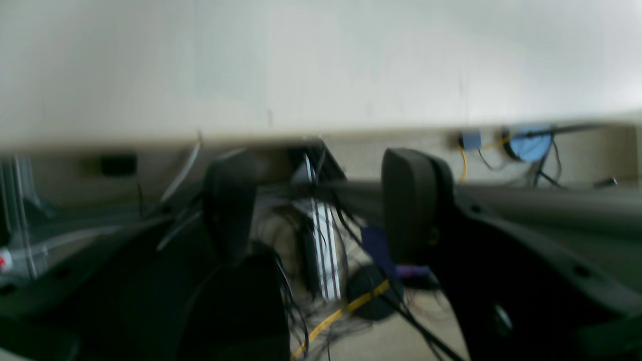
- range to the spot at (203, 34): 5.3 inches
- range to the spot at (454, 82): 6.7 inches
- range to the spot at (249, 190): 4.2 inches
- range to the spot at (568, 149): 40.7 inches
